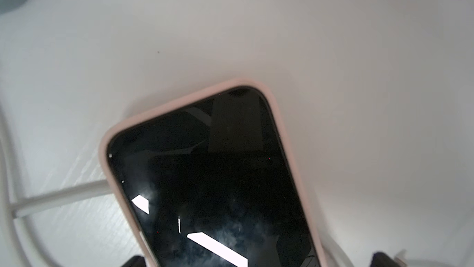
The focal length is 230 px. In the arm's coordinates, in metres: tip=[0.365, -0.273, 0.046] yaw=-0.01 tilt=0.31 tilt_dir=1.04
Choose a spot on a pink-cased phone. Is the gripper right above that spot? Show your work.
Pink-cased phone: pixel (193, 100)
Where the gripper would land: (255, 230)
Offset right in the picture ≈ -0.026 m
Offset up in the picture ≈ 0.059 m
Picture right, in the arm's axes = (cos(yaw), sin(yaw)) = (cos(-0.01), sin(-0.01)) = (1.000, -0.010)
Picture up, in the arm's axes = (-sin(yaw), cos(yaw)) = (0.010, 1.000)
Move = offset right × picture right + offset up × picture up = -0.026 × (1.000, -0.010) + 0.059 × (0.010, 1.000) = (-0.025, 0.059) m
Goal = tip + move = (0.365, -0.273) + (-0.025, 0.059) = (0.340, -0.214) m
Length of the move = √((-0.025)² + 0.059²) = 0.064 m
Lined up (within 0.02 m)? 0.064 ≥ 0.02, so no
